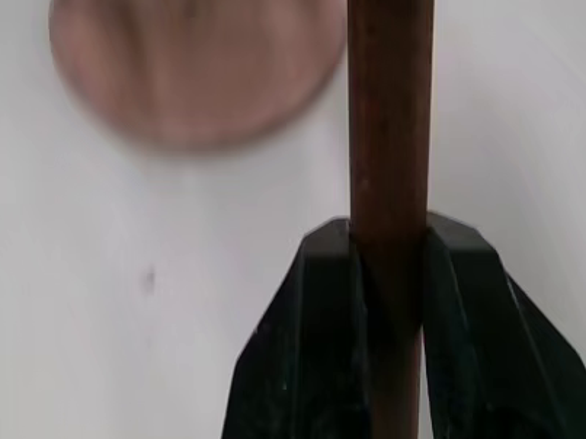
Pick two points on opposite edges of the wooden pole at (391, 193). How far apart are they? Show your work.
Physical size ≈ 1.1 cm
Endpoints: (351, 193), (426, 193)
Apparent size = 426 - 351 = 75 px
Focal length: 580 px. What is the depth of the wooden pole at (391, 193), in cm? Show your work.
Depth = focal length · physical size / apparent size = 580 · 1.1 / 75 = 8.5 cm
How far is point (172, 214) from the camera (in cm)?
25.4
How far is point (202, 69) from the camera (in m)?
0.259
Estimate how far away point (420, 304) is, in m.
0.089
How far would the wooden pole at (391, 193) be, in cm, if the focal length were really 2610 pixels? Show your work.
Depth = focal length · physical size / apparent size = 2610 · 1.1 / 75 = 38.3 cm
